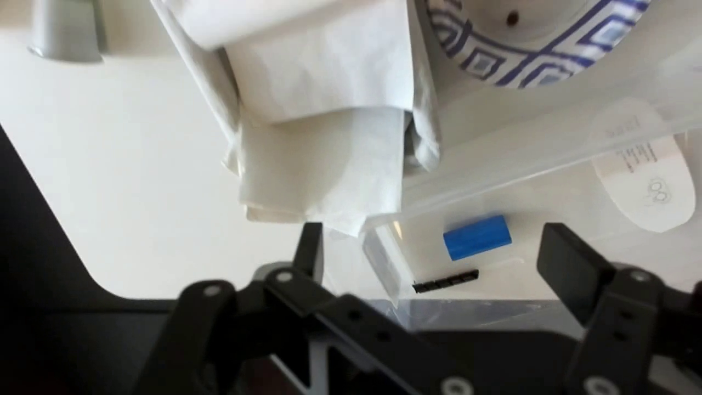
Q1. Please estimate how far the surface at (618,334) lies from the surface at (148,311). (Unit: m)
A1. approximately 1.381 metres

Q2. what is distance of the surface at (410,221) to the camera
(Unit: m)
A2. approximately 0.420 metres

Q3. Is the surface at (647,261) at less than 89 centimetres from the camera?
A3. yes

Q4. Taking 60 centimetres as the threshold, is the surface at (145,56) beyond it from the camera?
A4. no

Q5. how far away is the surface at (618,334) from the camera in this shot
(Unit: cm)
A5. approximately 8.5 centimetres

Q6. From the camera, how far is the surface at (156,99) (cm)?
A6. approximately 37.6 centimetres

